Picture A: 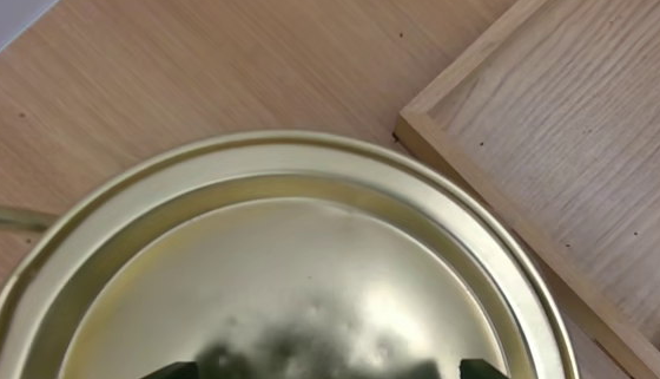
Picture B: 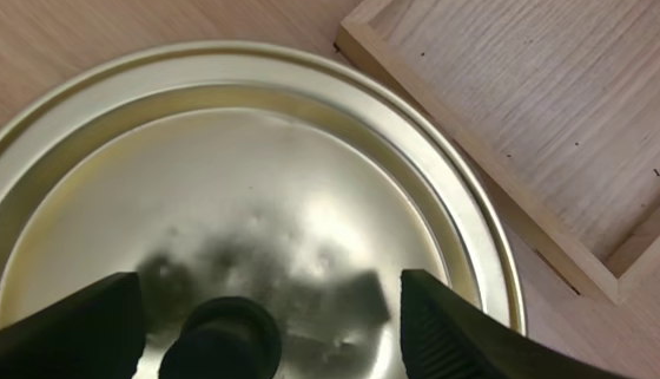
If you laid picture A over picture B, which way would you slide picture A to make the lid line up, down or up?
Up
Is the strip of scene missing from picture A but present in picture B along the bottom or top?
Bottom
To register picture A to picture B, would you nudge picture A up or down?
Up
